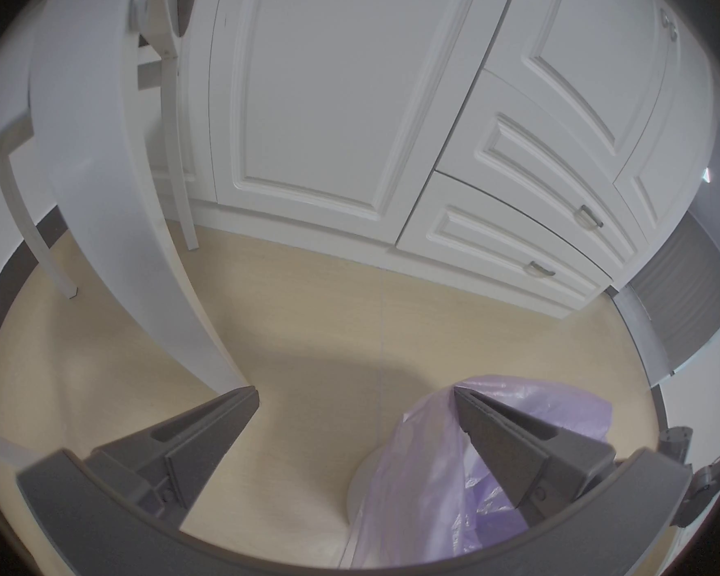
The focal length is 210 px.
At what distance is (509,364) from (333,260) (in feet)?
1.659

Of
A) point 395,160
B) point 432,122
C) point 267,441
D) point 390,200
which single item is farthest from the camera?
point 390,200

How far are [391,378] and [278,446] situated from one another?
213 millimetres

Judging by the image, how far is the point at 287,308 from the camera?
384 millimetres

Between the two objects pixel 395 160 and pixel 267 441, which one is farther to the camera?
pixel 395 160

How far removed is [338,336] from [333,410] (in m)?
0.131

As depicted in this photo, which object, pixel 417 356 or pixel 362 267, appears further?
pixel 362 267

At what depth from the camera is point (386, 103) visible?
24.9 cm

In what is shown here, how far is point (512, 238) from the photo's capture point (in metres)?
0.410

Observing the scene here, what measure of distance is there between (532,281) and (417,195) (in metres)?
0.433

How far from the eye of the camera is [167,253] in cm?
5.3

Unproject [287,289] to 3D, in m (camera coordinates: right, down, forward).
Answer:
(-0.145, 0.003, 0.411)

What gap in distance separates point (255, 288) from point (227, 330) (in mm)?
104

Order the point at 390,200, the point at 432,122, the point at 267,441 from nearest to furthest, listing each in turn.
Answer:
the point at 267,441 < the point at 432,122 < the point at 390,200

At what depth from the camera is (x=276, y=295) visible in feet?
1.296

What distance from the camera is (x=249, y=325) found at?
1.115 feet

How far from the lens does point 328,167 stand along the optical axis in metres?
0.334

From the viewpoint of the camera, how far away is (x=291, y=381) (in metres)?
0.304

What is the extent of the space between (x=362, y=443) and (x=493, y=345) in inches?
15.40

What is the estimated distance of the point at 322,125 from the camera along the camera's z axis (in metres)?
0.279

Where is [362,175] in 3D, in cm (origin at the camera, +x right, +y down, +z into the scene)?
(0.5, -19.6, 34.2)

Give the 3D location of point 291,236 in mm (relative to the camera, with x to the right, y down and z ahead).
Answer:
(-156, -118, 465)

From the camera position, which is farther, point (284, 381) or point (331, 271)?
point (331, 271)
